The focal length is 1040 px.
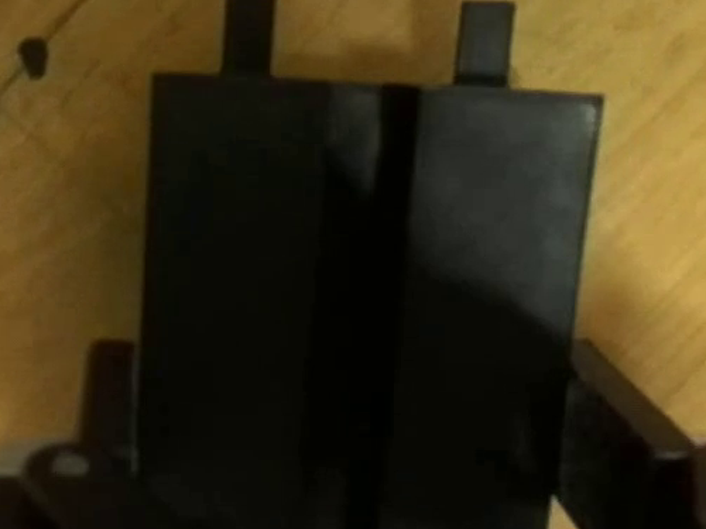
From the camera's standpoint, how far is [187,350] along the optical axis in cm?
15.0

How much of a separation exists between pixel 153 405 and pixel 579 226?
6.6 centimetres

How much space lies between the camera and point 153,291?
148 millimetres

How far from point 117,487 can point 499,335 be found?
6.4 cm

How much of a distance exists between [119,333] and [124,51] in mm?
48

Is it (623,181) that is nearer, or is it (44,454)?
(44,454)

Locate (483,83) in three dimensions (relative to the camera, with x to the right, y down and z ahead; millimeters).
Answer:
(19, -27, 162)

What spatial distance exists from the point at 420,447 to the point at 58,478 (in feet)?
0.198

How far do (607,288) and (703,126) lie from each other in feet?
0.103

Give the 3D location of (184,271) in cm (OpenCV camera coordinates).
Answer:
(-2.4, 0.1, 14.8)

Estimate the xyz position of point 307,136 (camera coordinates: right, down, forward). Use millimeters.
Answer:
(-7, -18, 147)

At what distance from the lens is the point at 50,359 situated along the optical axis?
6.87 inches

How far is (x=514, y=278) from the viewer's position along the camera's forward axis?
154mm

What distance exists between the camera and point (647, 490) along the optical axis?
138mm

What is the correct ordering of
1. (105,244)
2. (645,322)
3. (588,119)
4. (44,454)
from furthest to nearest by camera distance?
(645,322) → (105,244) → (588,119) → (44,454)

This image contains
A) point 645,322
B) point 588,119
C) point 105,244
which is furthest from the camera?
point 645,322

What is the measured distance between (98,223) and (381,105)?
5.2cm

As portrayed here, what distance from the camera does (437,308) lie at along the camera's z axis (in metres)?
0.153

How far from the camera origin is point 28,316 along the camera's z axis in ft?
0.566

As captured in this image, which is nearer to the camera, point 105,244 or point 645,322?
point 105,244

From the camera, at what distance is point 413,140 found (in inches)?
5.89

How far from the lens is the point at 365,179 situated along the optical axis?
160 mm
